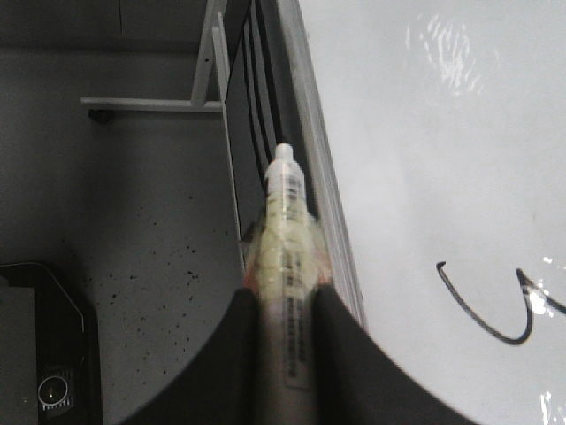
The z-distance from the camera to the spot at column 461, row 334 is twenty-five centimetres.
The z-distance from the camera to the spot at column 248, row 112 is sixty centimetres.
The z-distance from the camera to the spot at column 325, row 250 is thirteen centimetres.
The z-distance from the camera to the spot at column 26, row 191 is one hundred six centimetres.
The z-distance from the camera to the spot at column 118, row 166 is one hundred fourteen centimetres.
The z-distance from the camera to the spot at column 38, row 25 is one hundred eleven centimetres.
